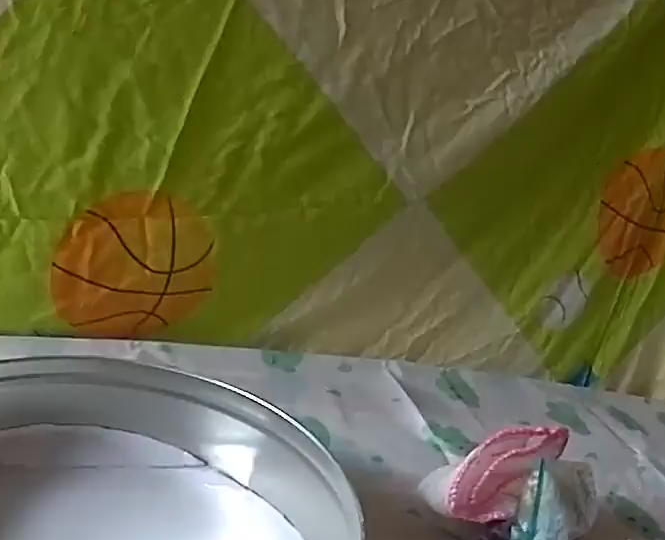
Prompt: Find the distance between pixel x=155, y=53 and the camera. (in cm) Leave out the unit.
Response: 46.3

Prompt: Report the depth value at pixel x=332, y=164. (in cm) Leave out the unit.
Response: 53.1

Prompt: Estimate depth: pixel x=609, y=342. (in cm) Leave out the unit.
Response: 68.1

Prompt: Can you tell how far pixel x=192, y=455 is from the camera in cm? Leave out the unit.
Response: 35.5

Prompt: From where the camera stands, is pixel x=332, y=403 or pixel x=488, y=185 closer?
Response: pixel x=332, y=403

